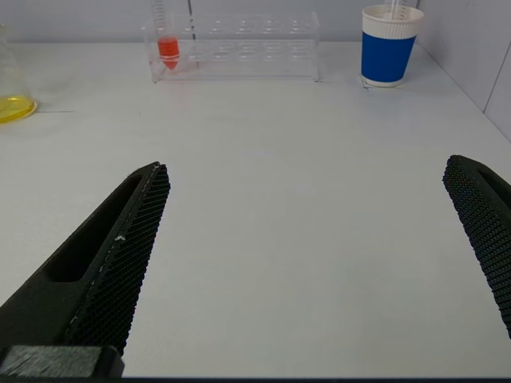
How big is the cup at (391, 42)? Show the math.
Physical size ≈ 8.8 cm
Edges: (391, 87), (392, 19)
Apparent size = sqrt((392 - 391)^2 + (87 - 19)^2) = 68 px
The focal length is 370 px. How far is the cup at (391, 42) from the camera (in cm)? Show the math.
Distance = focal length * physical size / apparent size = 370 * 8.8 / 68 = 47.9 cm
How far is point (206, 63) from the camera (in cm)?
53.1
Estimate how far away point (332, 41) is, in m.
0.669
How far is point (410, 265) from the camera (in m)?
0.267
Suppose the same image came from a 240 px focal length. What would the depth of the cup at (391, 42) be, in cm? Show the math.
Distance = focal length * physical size / apparent size = 240 * 8.8 / 68 = 31.1 cm
